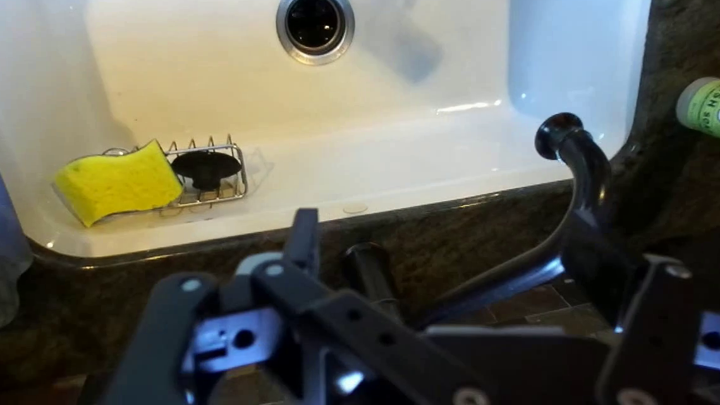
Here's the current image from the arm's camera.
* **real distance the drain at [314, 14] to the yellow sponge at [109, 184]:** 35 centimeters
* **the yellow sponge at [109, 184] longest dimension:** 12 centimeters
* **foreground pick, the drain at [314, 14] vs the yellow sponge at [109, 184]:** The yellow sponge
